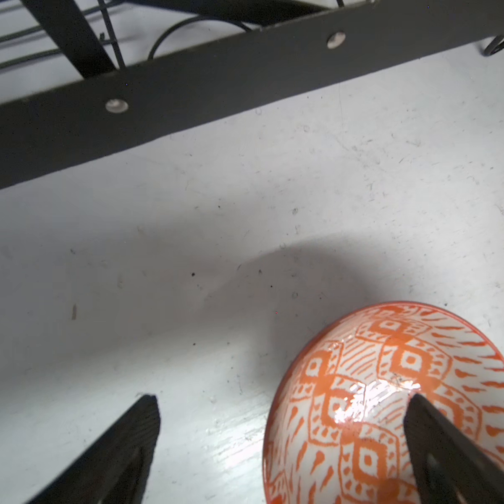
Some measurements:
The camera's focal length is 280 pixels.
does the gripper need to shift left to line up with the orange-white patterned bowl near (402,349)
no
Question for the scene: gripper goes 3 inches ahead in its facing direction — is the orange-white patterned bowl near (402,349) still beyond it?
no
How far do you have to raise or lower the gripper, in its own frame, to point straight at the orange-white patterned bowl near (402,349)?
down: 1.3 inches
